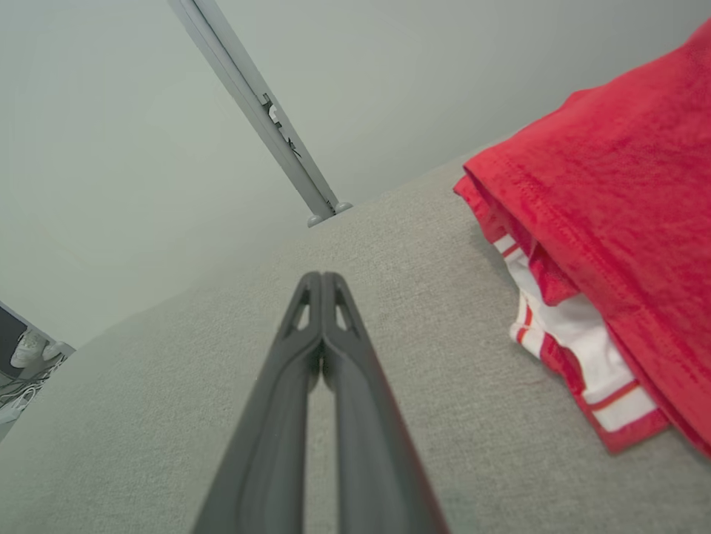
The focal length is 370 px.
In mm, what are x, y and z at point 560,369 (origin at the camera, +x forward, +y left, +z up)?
(180, -98, -49)

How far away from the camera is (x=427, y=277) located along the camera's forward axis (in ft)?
0.920

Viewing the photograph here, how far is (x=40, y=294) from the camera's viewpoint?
0.948 meters

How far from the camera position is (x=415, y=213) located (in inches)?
14.32

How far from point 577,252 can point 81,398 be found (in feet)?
1.794

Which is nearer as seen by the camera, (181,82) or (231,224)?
(181,82)

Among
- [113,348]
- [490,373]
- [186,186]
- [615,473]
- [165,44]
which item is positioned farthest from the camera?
[186,186]

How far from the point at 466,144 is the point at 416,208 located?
0.387 m

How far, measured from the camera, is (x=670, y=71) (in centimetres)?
16.0

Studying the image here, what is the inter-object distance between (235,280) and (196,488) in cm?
25.9

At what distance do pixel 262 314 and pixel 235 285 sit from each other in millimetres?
106

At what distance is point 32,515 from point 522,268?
0.479m

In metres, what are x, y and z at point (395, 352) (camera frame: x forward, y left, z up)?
(0.244, -0.026, -0.057)

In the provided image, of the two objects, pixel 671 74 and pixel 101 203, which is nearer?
pixel 671 74

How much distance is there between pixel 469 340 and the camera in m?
0.225

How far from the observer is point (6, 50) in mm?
566

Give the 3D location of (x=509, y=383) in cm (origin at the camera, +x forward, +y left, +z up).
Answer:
(19.8, -8.1, -6.1)

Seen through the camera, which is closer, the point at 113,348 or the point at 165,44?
the point at 113,348

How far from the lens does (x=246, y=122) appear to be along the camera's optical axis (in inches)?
26.02

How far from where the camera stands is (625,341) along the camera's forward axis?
0.535ft

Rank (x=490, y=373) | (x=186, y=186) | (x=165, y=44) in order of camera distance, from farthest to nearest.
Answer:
1. (x=186, y=186)
2. (x=165, y=44)
3. (x=490, y=373)

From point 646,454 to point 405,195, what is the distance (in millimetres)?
312

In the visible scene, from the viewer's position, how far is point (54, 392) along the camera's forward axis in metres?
0.494
